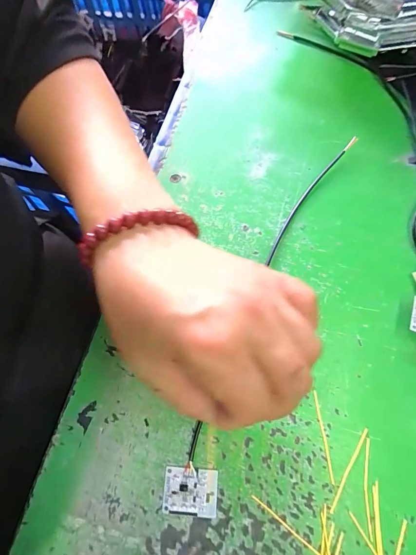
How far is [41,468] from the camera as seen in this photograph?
215mm

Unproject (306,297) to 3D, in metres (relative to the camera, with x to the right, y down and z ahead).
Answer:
(0.051, 0.010, 0.175)

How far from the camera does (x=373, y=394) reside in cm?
22.0

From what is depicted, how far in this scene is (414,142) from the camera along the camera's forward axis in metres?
0.295

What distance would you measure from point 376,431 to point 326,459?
37 millimetres

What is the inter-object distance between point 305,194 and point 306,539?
0.770ft

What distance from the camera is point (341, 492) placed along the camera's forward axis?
7.89 inches

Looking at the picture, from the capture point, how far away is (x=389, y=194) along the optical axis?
278 millimetres

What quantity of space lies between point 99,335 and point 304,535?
0.178m

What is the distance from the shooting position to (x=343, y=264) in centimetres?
25.7

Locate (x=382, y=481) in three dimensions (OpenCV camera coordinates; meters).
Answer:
(0.104, 0.121, 0.201)

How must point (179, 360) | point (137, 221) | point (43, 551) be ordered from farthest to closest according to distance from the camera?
point (43, 551)
point (137, 221)
point (179, 360)

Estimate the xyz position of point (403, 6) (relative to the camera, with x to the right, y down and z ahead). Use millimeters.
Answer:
(169, -235, 294)

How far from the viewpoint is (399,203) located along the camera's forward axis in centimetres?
27.5

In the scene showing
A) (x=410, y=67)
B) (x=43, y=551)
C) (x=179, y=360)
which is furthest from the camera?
(x=410, y=67)

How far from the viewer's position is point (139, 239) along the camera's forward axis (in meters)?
0.168

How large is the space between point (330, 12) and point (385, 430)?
0.369 meters

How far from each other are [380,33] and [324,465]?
0.366 metres

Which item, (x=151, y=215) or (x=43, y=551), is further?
(x=43, y=551)

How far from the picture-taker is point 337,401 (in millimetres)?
219

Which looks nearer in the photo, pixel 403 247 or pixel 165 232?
pixel 165 232

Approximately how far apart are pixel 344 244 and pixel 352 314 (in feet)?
0.188

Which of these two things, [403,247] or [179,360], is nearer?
[179,360]
